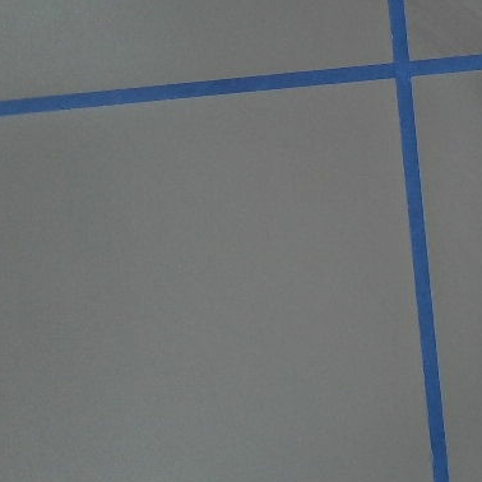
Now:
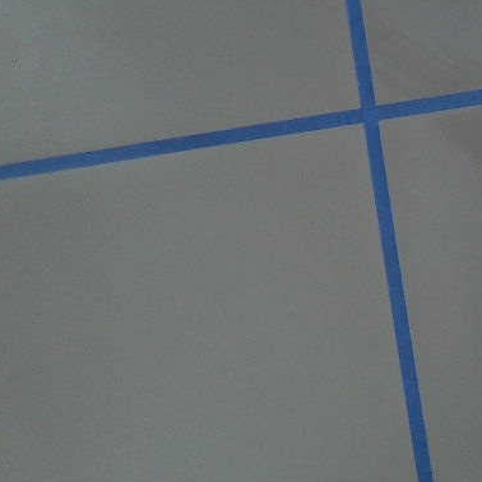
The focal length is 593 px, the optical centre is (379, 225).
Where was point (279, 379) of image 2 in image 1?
[295, 334]
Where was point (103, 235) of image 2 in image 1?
[123, 177]
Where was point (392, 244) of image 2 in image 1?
[417, 204]
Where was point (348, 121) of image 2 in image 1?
[380, 75]
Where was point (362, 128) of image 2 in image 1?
[394, 83]
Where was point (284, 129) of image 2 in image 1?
[314, 79]
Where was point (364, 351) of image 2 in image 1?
[382, 311]
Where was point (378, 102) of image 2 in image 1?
[411, 57]
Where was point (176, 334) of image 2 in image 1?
[192, 283]
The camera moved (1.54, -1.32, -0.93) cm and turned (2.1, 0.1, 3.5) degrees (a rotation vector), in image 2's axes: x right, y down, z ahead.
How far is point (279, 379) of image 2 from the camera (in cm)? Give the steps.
In image 1: (295, 334)
Lens distortion: small
Without the rotation = (295, 334) rotated by (-2.1, -0.1, -3.5) degrees = (301, 362)
Disparity in x = 301 - 279 = 22 px
Pixels from centre = 301 - 379 = -78 px
Depth = (focal length * move right - pixels from centre * move ahead) / disparity = (593 * 1.54 - (-78) * (-0.93)) / 22 = (913.22 - 72.54) / 22 = 840.68 / 22 = 38.2 cm
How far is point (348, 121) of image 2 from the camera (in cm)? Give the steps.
In image 1: (380, 75)
Lens distortion: small
Without the rotation = (380, 75) rotated by (-2.1, -0.1, -3.5) degrees = (371, 98)
Disparity in x = 371 - 348 = 23 px
Pixels from centre = 371 - 379 = -8 px
Depth = (focal length * move right - pixels from centre * move ahead) / disparity = (593 * 1.54 - (-8) * (-0.93)) / 23 = (913.22 - 7.44) / 23 = 905.78 / 23 = 39.4 cm
